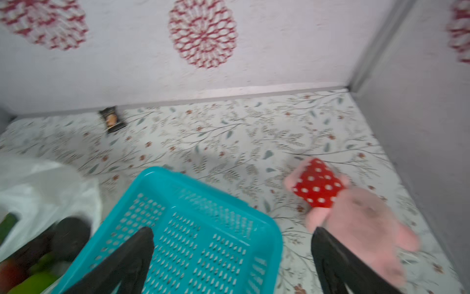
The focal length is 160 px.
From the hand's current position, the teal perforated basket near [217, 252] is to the left.
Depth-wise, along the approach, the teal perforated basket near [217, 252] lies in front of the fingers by 13.5 cm.
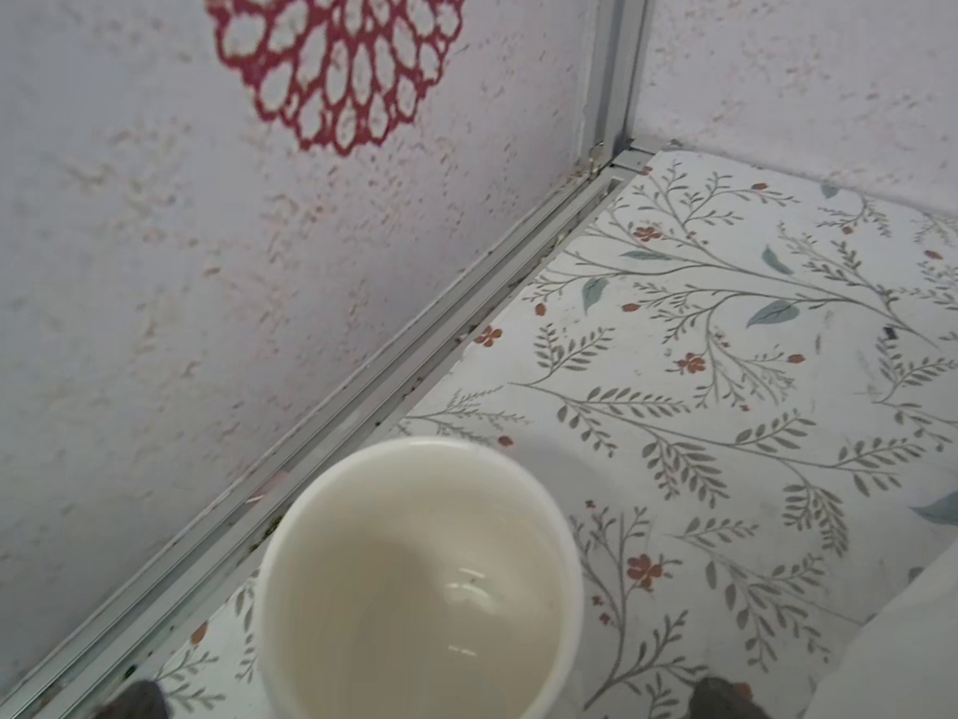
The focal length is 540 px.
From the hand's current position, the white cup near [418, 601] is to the left.
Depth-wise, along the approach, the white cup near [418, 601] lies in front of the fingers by 9.1 cm.
